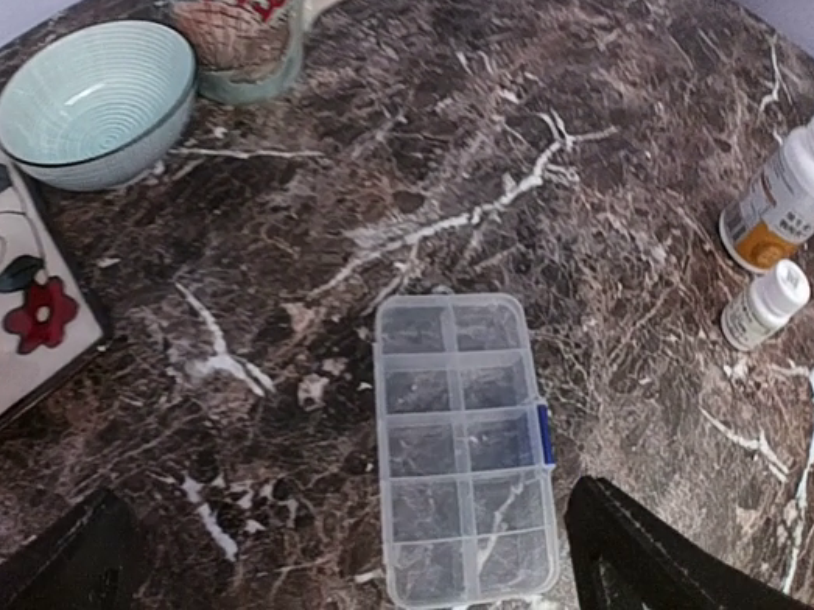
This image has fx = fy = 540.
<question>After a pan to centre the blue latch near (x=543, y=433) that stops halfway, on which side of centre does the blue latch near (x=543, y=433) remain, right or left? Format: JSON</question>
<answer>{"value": "right"}</answer>
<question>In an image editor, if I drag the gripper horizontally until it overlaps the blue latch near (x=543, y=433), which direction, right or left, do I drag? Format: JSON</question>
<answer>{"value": "right"}</answer>
